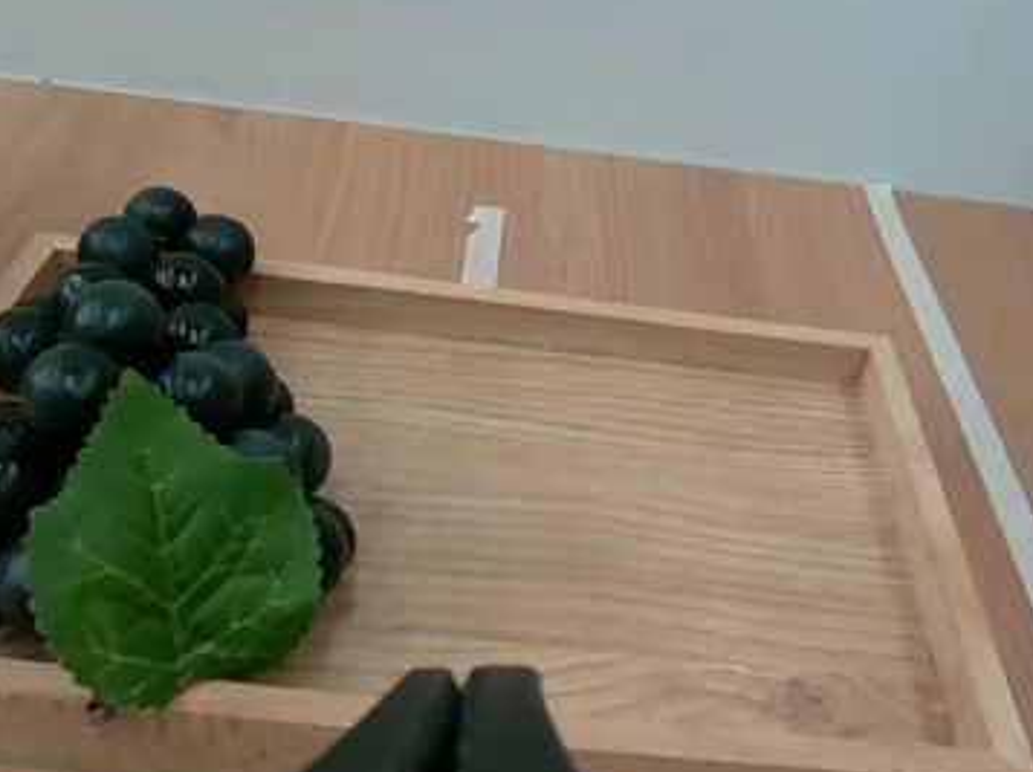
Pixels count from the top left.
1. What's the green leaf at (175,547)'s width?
Approximately 0.054 m.
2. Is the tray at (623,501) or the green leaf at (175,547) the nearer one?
Looks like the green leaf.
